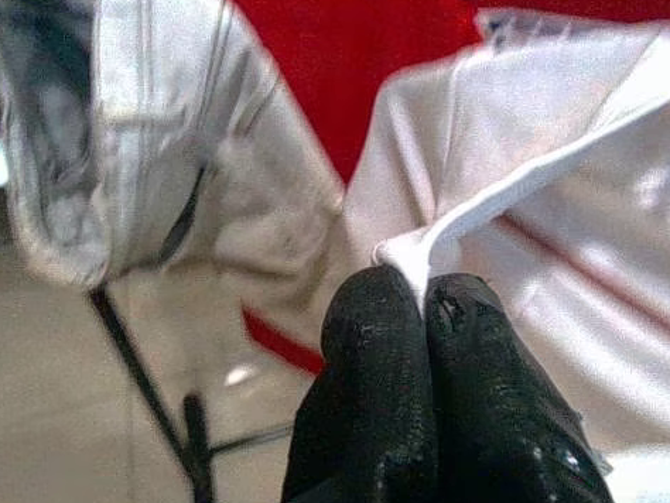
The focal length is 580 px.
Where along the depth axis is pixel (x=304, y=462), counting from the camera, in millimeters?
64 mm.
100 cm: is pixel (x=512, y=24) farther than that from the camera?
No.
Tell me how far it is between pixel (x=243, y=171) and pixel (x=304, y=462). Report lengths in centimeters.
42.3 cm.
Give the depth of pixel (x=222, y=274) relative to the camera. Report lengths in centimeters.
63.2 cm.
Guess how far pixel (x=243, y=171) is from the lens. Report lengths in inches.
18.6 in.
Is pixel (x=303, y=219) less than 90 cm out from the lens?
Yes.
